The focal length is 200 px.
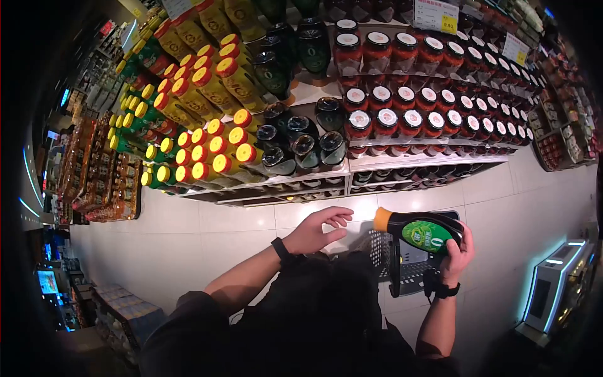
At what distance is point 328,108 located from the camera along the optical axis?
491 millimetres

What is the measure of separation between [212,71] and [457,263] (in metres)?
0.755

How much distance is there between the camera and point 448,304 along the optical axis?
0.315m

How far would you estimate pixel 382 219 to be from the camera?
0.412 metres

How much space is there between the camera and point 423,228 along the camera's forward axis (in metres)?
0.349

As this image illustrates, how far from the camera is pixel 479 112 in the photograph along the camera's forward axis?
0.440m

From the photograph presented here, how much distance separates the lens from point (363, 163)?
0.670 metres

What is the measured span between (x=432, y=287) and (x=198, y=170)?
72.4 centimetres

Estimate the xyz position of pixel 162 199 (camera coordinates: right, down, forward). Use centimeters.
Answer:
(-186.0, 5.5, 179.8)

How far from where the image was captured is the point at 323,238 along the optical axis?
0.384 metres

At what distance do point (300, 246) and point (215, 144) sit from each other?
0.390 metres

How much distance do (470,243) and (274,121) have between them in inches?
23.79

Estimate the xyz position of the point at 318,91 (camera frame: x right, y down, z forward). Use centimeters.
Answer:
(0.2, -32.7, 55.1)

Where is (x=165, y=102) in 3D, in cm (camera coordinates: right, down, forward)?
(-46.3, -28.2, 40.3)

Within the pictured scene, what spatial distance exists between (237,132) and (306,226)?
32.8 cm

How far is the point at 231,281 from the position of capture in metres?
0.337

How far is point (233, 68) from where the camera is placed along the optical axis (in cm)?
37.0

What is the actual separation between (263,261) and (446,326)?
44.8 cm
